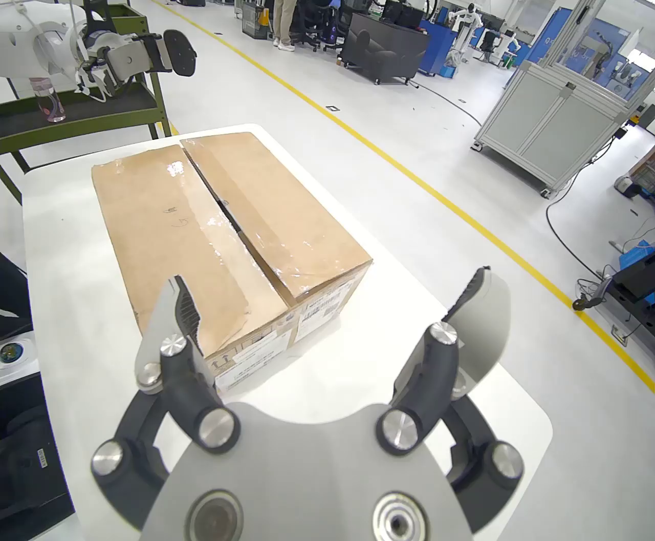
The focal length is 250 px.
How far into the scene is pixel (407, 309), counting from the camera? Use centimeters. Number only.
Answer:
45.1
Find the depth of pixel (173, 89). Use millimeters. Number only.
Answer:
2160
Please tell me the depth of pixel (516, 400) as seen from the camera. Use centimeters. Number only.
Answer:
38.0
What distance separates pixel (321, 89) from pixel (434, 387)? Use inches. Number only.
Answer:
133.5
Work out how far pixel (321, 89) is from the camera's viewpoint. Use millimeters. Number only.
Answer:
2761
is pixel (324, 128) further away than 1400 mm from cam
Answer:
yes
